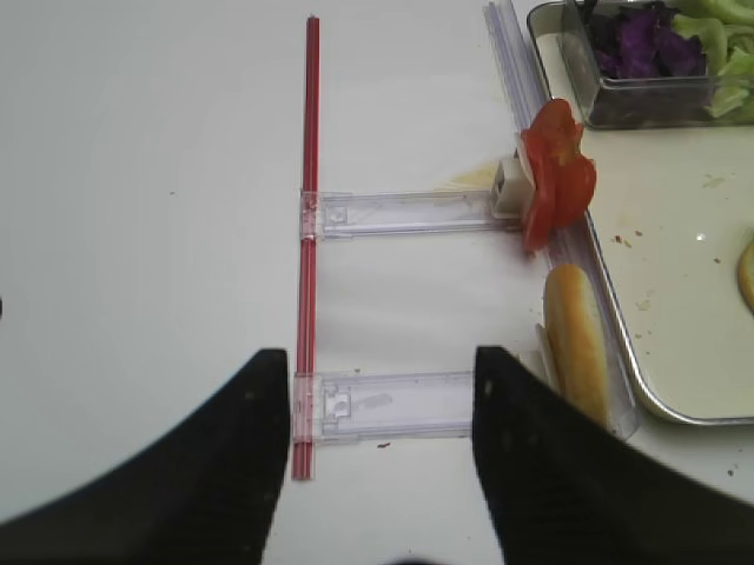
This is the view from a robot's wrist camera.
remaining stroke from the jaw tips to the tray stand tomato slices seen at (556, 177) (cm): 25.2
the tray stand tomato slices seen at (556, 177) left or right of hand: right
